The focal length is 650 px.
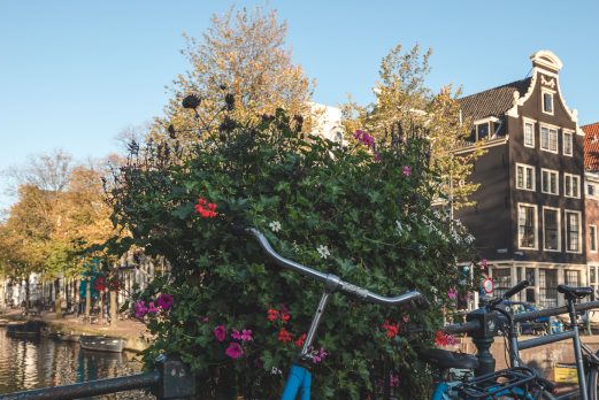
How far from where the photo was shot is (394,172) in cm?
332

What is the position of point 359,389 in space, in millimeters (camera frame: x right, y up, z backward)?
(264, -837, -2841)

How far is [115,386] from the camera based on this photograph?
2.21 m

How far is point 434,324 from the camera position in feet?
10.3

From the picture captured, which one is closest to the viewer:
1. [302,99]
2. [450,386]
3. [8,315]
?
[450,386]

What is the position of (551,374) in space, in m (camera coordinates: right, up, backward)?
(7.77, -5.38, -19.37)

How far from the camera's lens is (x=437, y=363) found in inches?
101

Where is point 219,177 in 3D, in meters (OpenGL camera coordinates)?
(-0.34, 0.09, -2.82)

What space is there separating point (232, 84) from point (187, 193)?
771 inches

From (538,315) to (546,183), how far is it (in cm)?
3169

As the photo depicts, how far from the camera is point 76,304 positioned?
51.5 metres

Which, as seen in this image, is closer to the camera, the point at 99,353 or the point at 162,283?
the point at 162,283

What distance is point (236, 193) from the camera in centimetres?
289

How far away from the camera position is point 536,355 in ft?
62.1

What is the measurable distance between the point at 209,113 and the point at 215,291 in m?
18.5

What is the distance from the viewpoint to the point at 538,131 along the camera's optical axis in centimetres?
3310

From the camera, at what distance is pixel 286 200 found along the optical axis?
295 centimetres

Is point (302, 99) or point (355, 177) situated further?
point (302, 99)

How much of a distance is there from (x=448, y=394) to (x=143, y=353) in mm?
1263

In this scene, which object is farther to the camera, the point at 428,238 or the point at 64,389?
the point at 428,238

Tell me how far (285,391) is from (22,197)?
48305mm

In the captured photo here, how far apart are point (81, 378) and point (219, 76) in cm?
1147

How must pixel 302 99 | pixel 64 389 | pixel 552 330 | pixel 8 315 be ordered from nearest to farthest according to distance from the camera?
pixel 64 389 < pixel 552 330 < pixel 302 99 < pixel 8 315
